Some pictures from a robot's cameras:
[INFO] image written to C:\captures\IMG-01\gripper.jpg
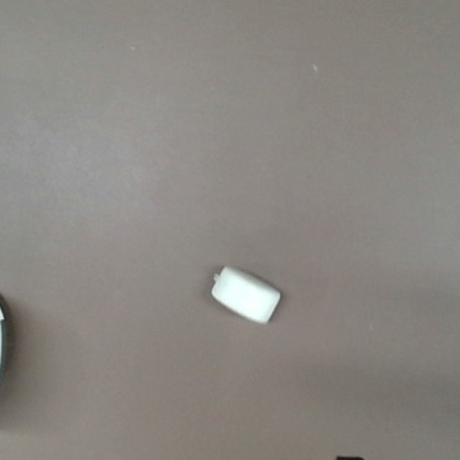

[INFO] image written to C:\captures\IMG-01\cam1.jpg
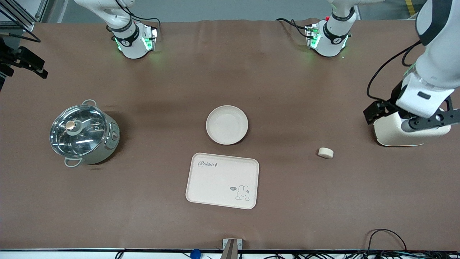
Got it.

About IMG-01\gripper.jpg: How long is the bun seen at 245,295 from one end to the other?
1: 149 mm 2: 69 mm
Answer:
2
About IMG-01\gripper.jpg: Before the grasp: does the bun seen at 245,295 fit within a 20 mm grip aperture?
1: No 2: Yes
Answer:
1
